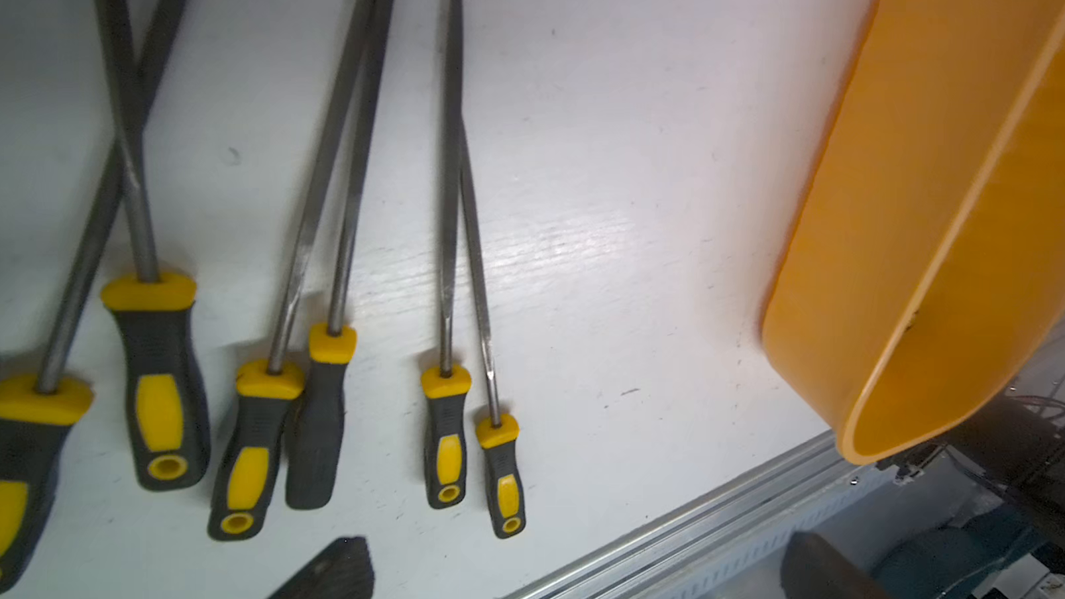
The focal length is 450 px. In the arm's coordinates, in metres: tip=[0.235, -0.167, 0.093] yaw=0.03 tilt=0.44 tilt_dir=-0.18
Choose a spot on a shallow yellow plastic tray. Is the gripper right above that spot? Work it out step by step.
Shallow yellow plastic tray: pixel (1036, 79)
Going straight down, the gripper lands at: (483, 335)
Offset right in the picture ≈ 0.150 m
Offset up in the picture ≈ 0.077 m
Picture right, in the arm's axes = (cos(yaw), sin(yaw)) = (cos(0.03), sin(0.03)) = (1.000, 0.030)
Picture up, in the arm's axes = (-sin(yaw), cos(yaw)) = (-0.030, 1.000)
Move = offset right × picture right + offset up × picture up = 0.150 × (1.000, 0.030) + 0.077 × (-0.030, 1.000) = (0.148, 0.082) m
Goal = tip + move = (0.235, -0.167) + (0.148, 0.082) = (0.383, -0.085) m
Length of the move = √(0.148² + 0.082²) = 0.169 m
Lined up (within 0.02 m)? 0.169 ≥ 0.02, so no
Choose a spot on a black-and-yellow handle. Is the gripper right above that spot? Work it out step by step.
Black-and-yellow handle: pixel (166, 401)
Going straight down, the gripper lands at: (483, 335)
Offset right in the picture ≈ -0.085 m
Offset up in the picture ≈ 0.013 m (as if seen from straight overhead; perspective puts the point's pixel below the landing spot)
Picture right, in the arm's axes = (cos(yaw), sin(yaw)) = (cos(0.03), sin(0.03)) = (1.000, 0.030)
Picture up, in the arm's axes = (-sin(yaw), cos(yaw)) = (-0.030, 1.000)
Move = offset right × picture right + offset up × picture up = -0.085 × (1.000, 0.030) + 0.013 × (-0.030, 1.000) = (-0.085, 0.010) m
Goal = tip + move = (0.235, -0.167) + (-0.085, 0.010) = (0.150, -0.157) m
Length of the move = √((-0.085)² + 0.010²) = 0.086 m
Lined up (within 0.02 m)? 0.086 ≥ 0.02, so no
